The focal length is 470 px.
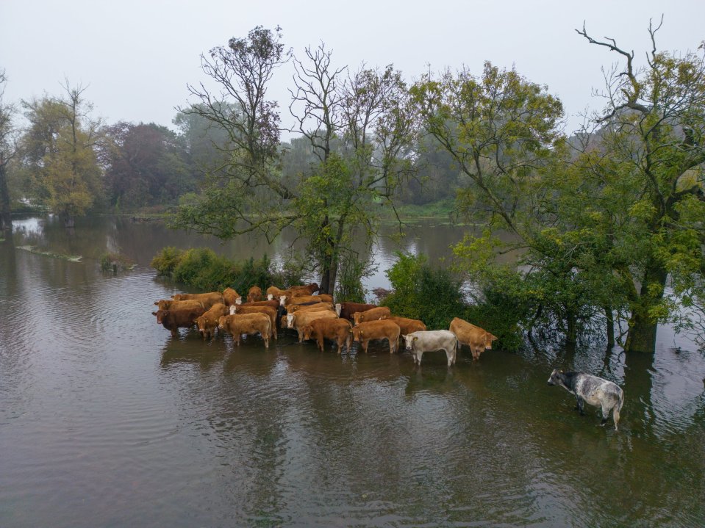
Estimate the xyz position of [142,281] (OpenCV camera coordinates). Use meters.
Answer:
(-9.84, 0.83, 22.08)

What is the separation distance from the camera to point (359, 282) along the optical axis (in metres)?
18.3

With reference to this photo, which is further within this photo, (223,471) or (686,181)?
(686,181)

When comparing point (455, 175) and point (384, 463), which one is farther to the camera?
point (455, 175)

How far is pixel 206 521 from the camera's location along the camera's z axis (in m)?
6.34

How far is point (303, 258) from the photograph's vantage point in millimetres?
20078

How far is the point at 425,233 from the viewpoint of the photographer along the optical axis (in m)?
41.5

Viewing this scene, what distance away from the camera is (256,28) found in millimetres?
17469

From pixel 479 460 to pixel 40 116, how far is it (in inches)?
2049

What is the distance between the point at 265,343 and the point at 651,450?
937 cm

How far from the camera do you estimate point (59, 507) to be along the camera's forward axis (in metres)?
6.61

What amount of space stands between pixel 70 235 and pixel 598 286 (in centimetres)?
4080

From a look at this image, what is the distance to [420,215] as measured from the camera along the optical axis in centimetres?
5962

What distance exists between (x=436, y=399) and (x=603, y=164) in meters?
8.36

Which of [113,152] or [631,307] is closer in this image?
[631,307]

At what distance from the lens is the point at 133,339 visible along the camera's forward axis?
13.8m

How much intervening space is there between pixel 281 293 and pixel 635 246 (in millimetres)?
10785

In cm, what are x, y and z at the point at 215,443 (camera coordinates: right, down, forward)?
(-241, 314, 824)

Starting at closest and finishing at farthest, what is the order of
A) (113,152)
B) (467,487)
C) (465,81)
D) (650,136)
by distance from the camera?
(467,487)
(650,136)
(465,81)
(113,152)

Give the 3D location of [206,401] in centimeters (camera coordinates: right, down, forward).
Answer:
(-308, 289, 990)

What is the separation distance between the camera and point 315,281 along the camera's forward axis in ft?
70.9

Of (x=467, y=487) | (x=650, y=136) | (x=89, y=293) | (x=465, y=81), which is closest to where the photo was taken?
(x=467, y=487)

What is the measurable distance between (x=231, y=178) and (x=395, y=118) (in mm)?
7277
